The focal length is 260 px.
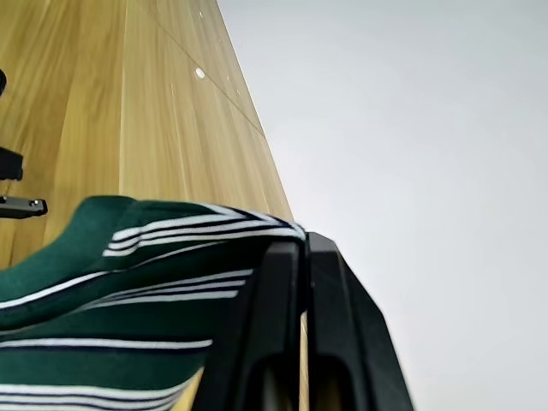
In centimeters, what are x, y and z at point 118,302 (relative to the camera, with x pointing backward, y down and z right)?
(-12.1, 3.8, -7.5)

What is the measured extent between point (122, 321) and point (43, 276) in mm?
65

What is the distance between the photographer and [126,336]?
118 millimetres

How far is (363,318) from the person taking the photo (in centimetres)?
6.2

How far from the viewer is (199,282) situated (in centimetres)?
10.7

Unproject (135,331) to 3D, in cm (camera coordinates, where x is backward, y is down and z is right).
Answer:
(-11.7, 5.0, -6.5)

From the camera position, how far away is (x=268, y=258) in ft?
0.249

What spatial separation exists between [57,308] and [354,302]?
15.6 cm

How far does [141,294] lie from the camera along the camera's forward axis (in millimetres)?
117

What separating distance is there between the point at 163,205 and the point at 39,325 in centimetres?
10.3

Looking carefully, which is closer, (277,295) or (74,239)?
(277,295)

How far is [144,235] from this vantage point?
11.1 cm

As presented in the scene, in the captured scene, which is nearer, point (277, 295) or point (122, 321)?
point (277, 295)

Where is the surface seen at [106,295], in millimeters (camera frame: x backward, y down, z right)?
(-124, 36, -83)

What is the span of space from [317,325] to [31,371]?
0.536ft

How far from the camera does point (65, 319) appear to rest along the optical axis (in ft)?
0.424

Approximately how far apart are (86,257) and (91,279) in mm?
13

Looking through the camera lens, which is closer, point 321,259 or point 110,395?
point 321,259

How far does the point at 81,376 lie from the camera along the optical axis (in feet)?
0.411

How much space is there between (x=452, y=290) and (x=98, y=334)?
692mm

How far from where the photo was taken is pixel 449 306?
1.970 feet
